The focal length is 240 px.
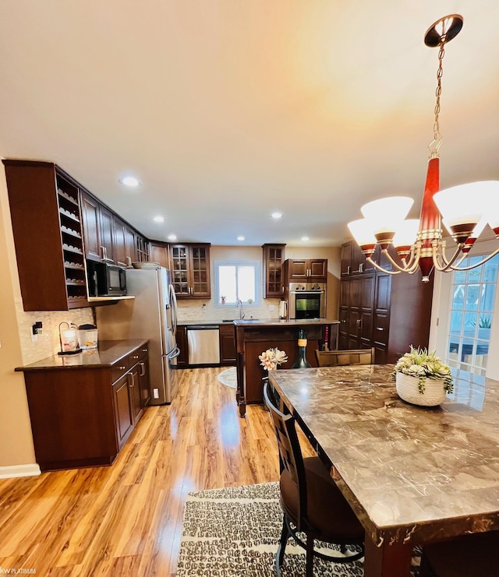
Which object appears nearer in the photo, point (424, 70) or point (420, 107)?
point (424, 70)

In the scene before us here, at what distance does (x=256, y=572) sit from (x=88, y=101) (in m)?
2.59

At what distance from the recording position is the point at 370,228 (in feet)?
4.28

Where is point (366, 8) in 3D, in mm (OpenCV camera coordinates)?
(389, -934, 800)

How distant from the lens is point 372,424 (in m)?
1.10

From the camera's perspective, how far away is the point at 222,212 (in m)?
2.93

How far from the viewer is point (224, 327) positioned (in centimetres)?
467

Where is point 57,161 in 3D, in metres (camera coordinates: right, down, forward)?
(-1.42, -0.94, 1.78)

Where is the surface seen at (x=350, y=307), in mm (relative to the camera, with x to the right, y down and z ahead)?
(1850, 343, 4395)

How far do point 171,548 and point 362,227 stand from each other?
2224 millimetres

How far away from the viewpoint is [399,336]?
3.36 meters

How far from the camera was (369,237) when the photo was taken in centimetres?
146

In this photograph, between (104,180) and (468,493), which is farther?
(104,180)

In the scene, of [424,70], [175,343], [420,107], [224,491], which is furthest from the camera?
[175,343]

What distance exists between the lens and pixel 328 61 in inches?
39.0

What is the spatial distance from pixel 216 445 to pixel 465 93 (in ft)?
10.1

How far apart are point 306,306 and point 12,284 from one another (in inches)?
169

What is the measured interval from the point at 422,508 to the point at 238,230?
3.59 metres

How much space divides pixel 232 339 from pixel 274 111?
3.98m

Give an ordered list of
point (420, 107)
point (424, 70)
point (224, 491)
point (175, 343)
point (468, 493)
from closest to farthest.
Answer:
point (468, 493) < point (424, 70) < point (420, 107) < point (224, 491) < point (175, 343)

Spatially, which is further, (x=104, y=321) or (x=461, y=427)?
(x=104, y=321)

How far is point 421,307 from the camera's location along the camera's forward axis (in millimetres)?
3336

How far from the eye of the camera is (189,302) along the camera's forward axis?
5.11 m
